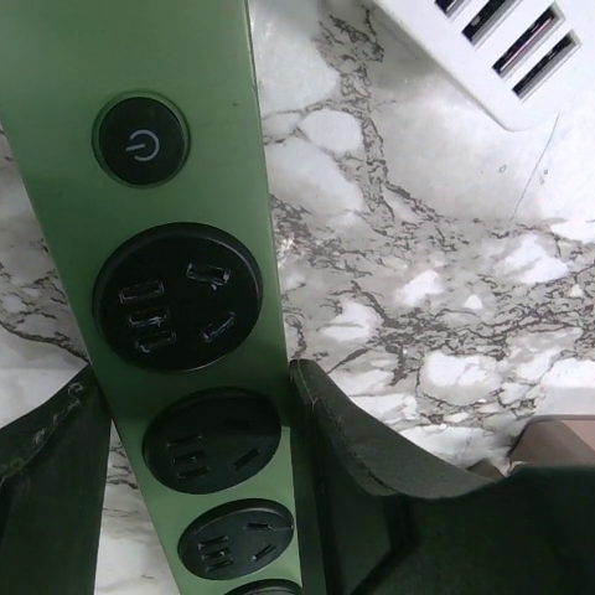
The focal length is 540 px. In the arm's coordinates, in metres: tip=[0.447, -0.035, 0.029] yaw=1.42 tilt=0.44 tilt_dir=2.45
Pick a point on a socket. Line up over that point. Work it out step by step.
Socket: pixel (213, 436)
Where the gripper would land: (206, 371)
Offset right in the picture ~ -0.002 m
Offset up in the picture ~ -0.006 m
Picture right, in the arm's axes = (cos(yaw), sin(yaw)) = (cos(1.42), sin(1.42)) = (0.150, 0.989)
Picture up, in the arm's axes = (-sin(yaw), cos(yaw)) = (-0.989, 0.150)
Move = offset right * picture right + offset up * picture up = -0.002 * (0.150, 0.989) + (-0.006) * (-0.989, 0.150) = (0.006, -0.003) m
New position = tip + move = (0.447, -0.035) + (0.006, -0.003) = (0.453, -0.038) m
Distance to move = sqrt(0.006**2 + (-0.003)**2) = 0.007 m
Lined up before the move (within 0.02 m)? 0.007 < 0.02, so yes
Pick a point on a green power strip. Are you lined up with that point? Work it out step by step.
Green power strip: pixel (123, 77)
Where the gripper would land: (206, 371)
Offset right in the picture ~ -0.017 m
Offset up in the picture ~ 0.078 m
Picture right, in the arm's axes = (cos(yaw), sin(yaw)) = (cos(1.42), sin(1.42)) = (0.150, 0.989)
Picture up, in the arm's axes = (-sin(yaw), cos(yaw)) = (-0.989, 0.150)
Move = offset right * picture right + offset up * picture up = -0.017 * (0.150, 0.989) + 0.078 * (-0.989, 0.150) = (-0.080, -0.005) m
New position = tip + move = (0.447, -0.035) + (-0.080, -0.005) = (0.367, -0.040) m
Distance to move = sqrt((-0.080)**2 + (-0.005)**2) = 0.080 m
Lined up (within 0.02 m)? 0.080 >= 0.02, so no
